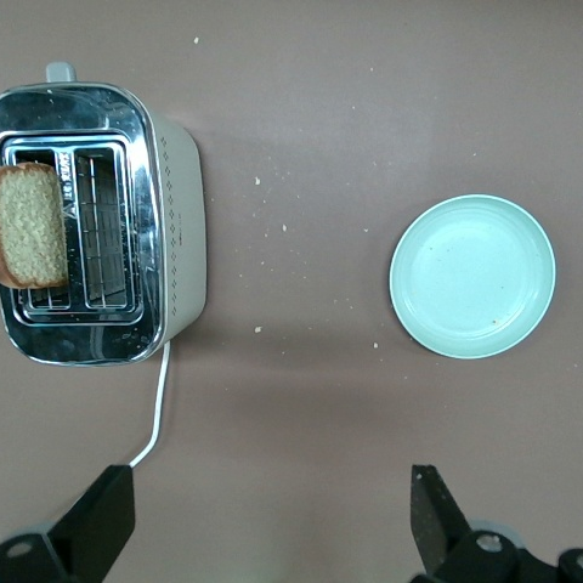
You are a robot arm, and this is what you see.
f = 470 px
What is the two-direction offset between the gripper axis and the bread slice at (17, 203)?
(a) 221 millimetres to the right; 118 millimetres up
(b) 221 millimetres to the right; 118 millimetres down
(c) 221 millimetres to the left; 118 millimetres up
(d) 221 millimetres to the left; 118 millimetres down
c
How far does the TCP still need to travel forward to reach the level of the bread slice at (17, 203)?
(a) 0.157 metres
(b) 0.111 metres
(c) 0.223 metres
c
